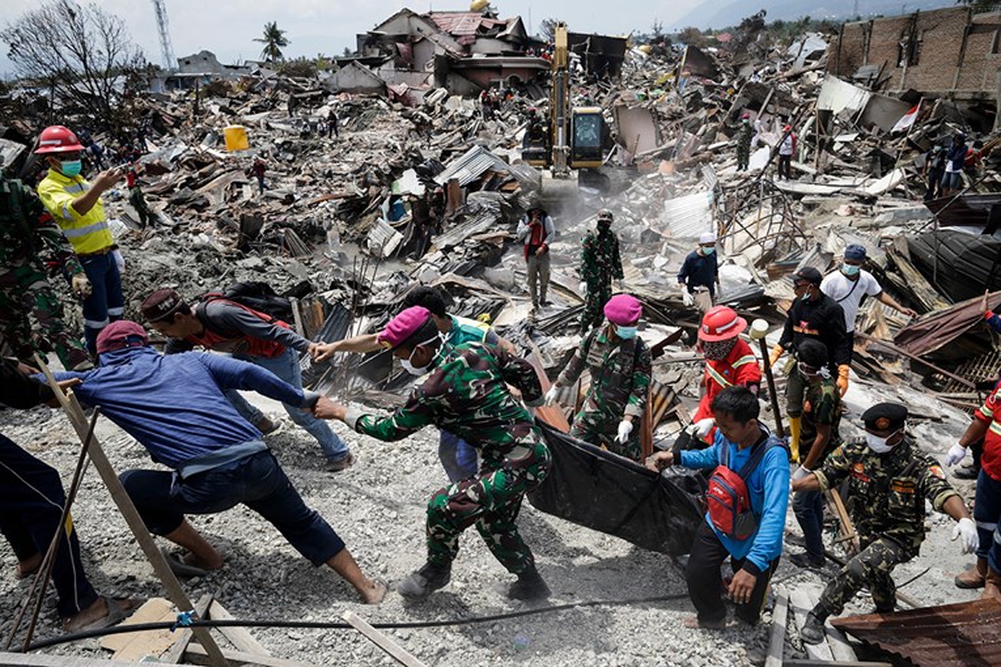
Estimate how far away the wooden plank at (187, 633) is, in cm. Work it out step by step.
Endpoints: (211, 594), (173, 662)
Real size ~ 34.2 cm
Apparent size = sqrt((211 - 173)**2 + (662 - 594)**2) = 78 px
Focal length ~ 600 px
Depth = focal length * real size / apparent size = 600 * 34.2 / 78 = 263.1 cm
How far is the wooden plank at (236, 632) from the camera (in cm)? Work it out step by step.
Endpoints: (213, 601), (266, 655)
Real size ~ 34.3 cm
Apparent size = sqrt((266 - 213)**2 + (655 - 601)**2) = 76 px
Depth = focal length * real size / apparent size = 600 * 34.3 / 76 = 270.8 cm
